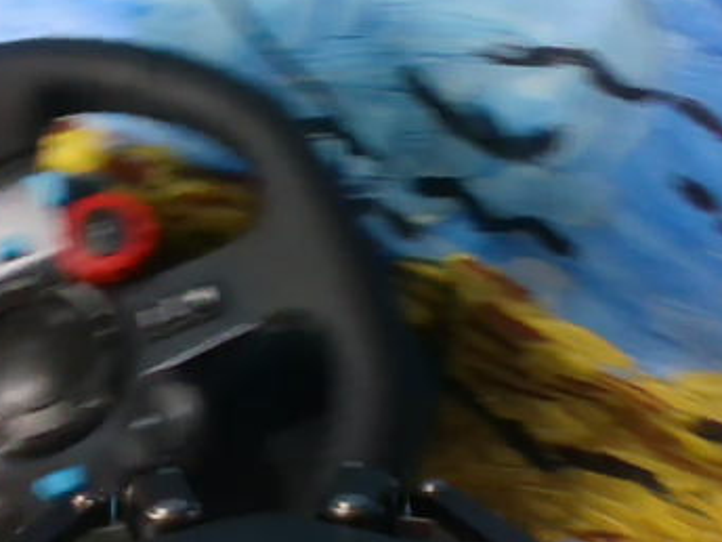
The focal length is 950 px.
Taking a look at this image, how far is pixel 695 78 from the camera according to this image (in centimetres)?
41.5

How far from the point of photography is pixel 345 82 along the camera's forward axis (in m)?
0.417

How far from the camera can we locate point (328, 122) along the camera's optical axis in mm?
423

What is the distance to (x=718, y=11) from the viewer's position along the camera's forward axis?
0.402 metres

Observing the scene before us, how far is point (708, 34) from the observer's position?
407 mm

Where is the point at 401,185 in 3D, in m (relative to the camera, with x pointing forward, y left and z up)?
(0.423, -0.018, 0.038)

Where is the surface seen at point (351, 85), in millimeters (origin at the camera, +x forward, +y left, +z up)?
(417, 4, 82)

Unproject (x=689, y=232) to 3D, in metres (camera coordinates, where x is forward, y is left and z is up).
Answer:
(0.427, -0.141, 0.017)

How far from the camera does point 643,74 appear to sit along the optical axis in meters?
0.422

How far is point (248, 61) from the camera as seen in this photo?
1.356 ft

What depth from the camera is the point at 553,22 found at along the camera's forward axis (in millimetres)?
425

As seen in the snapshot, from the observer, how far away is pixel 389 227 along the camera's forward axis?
1.426 feet
